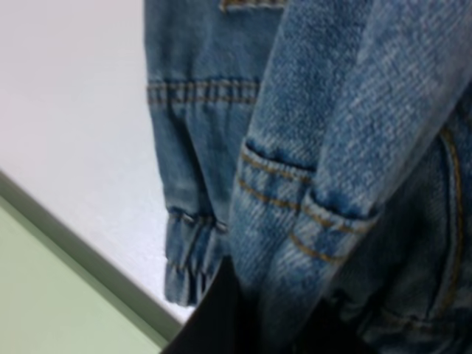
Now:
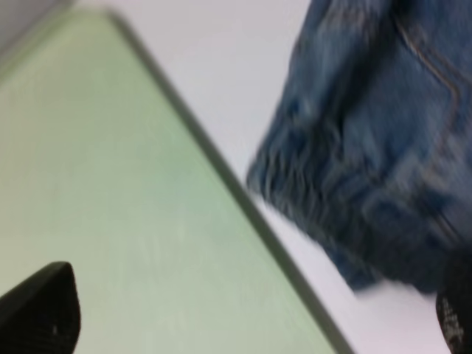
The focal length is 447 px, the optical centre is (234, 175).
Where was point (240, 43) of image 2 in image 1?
[101, 148]
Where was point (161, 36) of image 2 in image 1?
[18, 172]
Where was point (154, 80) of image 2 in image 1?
[31, 224]
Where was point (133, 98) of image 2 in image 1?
[17, 254]
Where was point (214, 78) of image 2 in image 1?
[90, 199]
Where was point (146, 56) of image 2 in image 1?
[13, 200]
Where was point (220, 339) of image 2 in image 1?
out of view
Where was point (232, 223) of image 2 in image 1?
out of view
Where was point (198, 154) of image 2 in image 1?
[107, 296]
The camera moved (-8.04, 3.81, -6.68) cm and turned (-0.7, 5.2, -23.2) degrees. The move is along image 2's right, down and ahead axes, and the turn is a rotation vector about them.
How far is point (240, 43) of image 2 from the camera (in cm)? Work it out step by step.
Match in image 1: (101, 148)
Lens distortion: small
Corrected for the turn = (101, 148) rotated by (0.7, -5.2, 23.2) degrees = (80, 82)
Shift in x = 80 - 240 = -160 px
Pixels from centre = 80 - 234 = -154 px
Depth = (focal length · move right - pixels from centre · move ahead) / shift = (447 · (-8.04) - (-154) · (-6.68)) / (-160) = (-3593.88 - 1028.72) / (-160) = -4622.6 / (-160) = 28.9 cm
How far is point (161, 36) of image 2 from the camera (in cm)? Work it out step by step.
Match in image 1: (18, 172)
Lens distortion: small
Corrected for the turn = (18, 172) rotated by (0.7, -5.2, 23.2) degrees = (-13, 69)
Shift in x = -13 - 161 = -174 px
Pixels from centre = -13 - 234 = -247 px
Depth = (focal length · move right - pixels from centre · move ahead) / shift = (447 · (-8.04) - (-247) · (-6.68)) / (-174) = (-3593.88 - 1649.96) / (-174) = -5243.84 / (-174) = 30.1 cm
